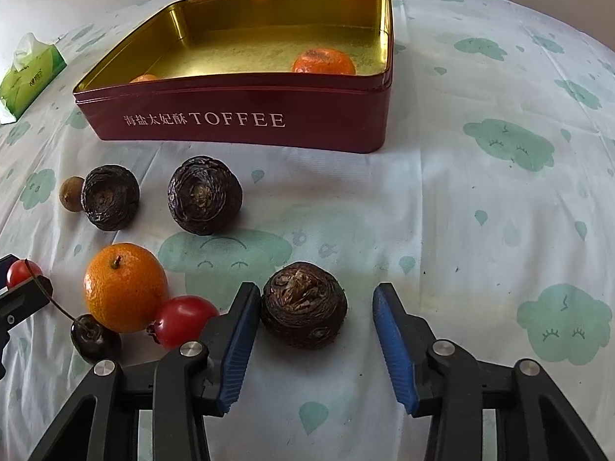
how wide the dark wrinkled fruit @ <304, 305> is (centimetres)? 3.3 cm.
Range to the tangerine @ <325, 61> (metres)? 0.172 m.
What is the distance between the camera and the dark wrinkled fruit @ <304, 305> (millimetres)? 108 mm.
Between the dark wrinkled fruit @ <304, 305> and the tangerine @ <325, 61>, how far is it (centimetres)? 14.3 cm.
